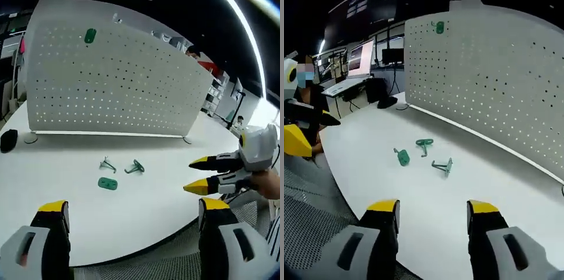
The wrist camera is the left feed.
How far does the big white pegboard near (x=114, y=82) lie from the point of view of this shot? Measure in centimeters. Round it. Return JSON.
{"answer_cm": 33}
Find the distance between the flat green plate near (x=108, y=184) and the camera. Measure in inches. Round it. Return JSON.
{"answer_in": 10}
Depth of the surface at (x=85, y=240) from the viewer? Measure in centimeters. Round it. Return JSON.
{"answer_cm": 15}
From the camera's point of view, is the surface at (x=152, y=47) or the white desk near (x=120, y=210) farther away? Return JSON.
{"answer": "surface at (x=152, y=47)"}
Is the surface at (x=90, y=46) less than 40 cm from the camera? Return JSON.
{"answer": true}
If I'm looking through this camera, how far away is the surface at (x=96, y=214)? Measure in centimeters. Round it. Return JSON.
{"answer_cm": 20}
